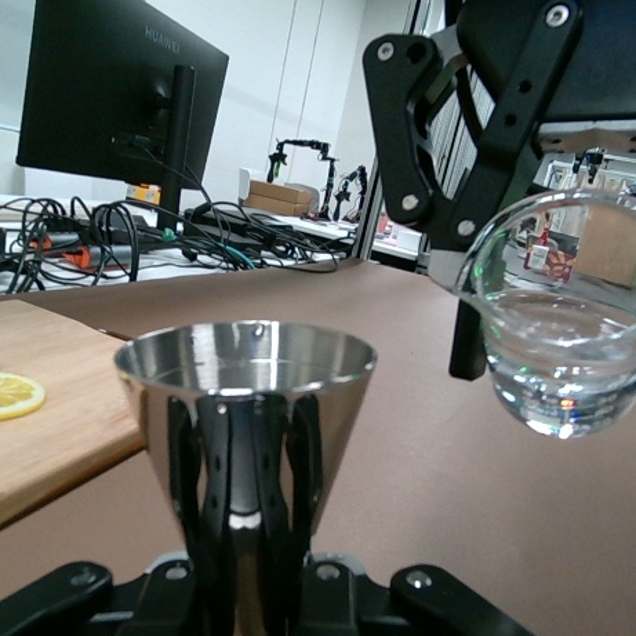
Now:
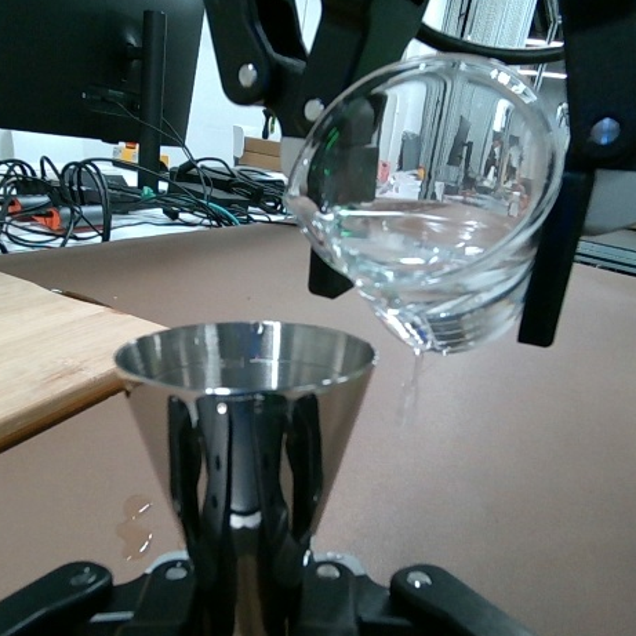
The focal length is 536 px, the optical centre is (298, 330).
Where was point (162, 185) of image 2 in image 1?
[179, 226]
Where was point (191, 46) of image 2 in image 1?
[213, 98]
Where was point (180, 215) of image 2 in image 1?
[198, 257]
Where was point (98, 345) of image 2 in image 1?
hidden
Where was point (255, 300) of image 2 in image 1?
hidden
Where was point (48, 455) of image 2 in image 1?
[121, 492]
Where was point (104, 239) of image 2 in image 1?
[131, 279]
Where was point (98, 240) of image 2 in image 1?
[126, 280]
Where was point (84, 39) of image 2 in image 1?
[118, 88]
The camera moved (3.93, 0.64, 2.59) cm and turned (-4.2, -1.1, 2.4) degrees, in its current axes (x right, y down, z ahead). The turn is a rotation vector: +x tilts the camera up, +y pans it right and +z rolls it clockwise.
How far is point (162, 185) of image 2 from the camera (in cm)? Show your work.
Match in image 1: (179, 226)
Lens distortion: small
Without the rotation = (179, 226) rotated by (4.2, 1.1, -2.4) degrees = (183, 190)
Disparity in x = 183 − 162 = 21 px
Pixels from centre = 183 − 298 = -115 px
Depth = (focal length × move right − pixels from centre × move ahead) ÷ disparity = (536 × 3.93 − (-115) × 2.59) ÷ 21 = (2106.48 − (-297.85)) ÷ 21 = 2404.33 ÷ 21 = 114.5 cm
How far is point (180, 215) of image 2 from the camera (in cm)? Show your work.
Match in image 1: (198, 257)
Lens distortion: small
Without the rotation = (198, 257) rotated by (4.2, 1.1, -2.4) degrees = (204, 221)
Disparity in x = 204 − 180 = 24 px
Pixels from centre = 204 − 298 = -94 px
Depth = (focal length × move right − pixels from centre × move ahead) ÷ disparity = (536 × 3.93 − (-94) × 2.59) ÷ 24 = (2106.48 − (-243.46)) ÷ 24 = 2349.94 ÷ 24 = 97.9 cm
